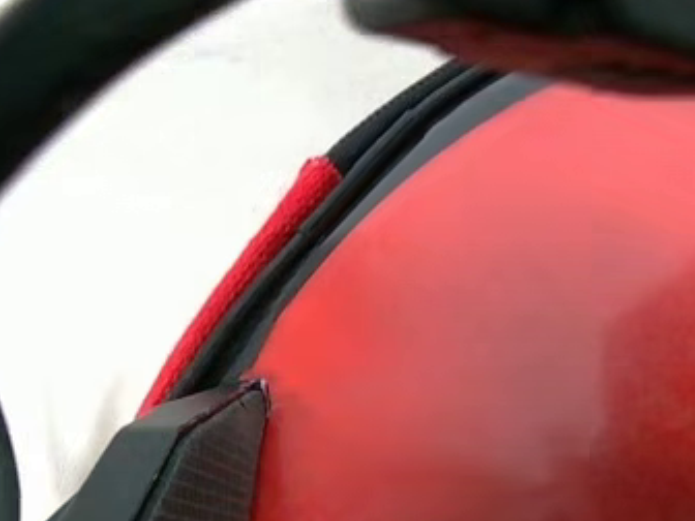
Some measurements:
So how far away from us is pixel (420, 451) in this picture?
Seen from the camera, pixel (420, 451) lies at a depth of 9.9 centimetres.
Is pixel (476, 98) at less than 30 centimetres from the camera? Answer yes or no.
yes
What's the camera's distance to pixel (288, 371)?
From where the picture was taken, pixel (288, 371) is about 10.6 centimetres away.
Check whether the distance from the camera to pixel (633, 304) exceeds 20 centimetres. Answer yes or no.
no
